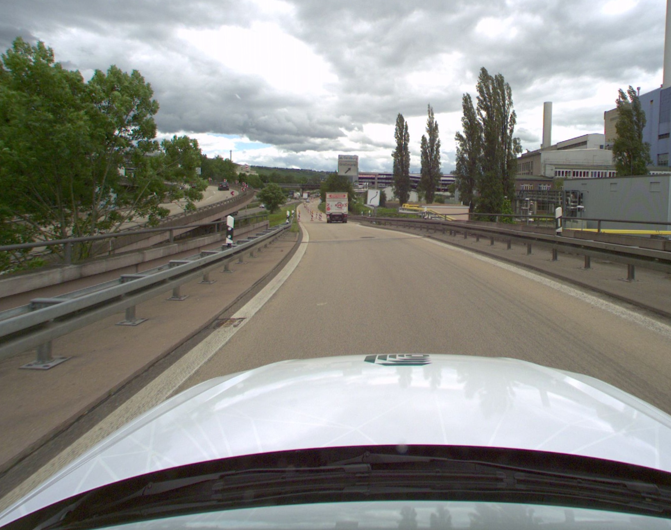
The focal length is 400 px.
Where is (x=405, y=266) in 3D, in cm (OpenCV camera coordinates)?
(180, 3, 988)

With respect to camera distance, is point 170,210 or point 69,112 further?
point 170,210

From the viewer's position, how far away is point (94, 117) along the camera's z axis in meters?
11.2

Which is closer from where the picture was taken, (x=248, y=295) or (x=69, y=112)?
(x=248, y=295)

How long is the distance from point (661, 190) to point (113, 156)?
56.9m

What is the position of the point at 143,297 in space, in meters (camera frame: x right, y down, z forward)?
(-2.22, 0.34, 5.19)

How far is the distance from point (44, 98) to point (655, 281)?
13.3 m

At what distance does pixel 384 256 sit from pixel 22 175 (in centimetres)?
906

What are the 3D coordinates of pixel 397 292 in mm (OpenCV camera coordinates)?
(1120, 460, 6970)

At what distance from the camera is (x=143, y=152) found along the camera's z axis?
13.2 metres

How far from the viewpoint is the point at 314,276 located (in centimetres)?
902

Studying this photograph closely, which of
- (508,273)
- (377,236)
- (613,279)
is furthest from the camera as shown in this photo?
(377,236)

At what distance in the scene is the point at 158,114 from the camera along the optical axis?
44.0 ft

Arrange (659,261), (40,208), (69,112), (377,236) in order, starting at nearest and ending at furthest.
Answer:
1. (659,261)
2. (69,112)
3. (40,208)
4. (377,236)

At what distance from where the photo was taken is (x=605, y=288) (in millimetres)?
6013

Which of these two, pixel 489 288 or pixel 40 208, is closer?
pixel 489 288

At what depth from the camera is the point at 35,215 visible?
43.4 feet

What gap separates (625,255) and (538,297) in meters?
1.90

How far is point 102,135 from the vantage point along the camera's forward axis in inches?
436

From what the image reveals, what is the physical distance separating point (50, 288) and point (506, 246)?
36.8 ft

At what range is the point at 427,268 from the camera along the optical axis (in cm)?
939

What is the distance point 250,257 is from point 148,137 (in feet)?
18.0

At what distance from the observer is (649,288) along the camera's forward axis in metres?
5.79
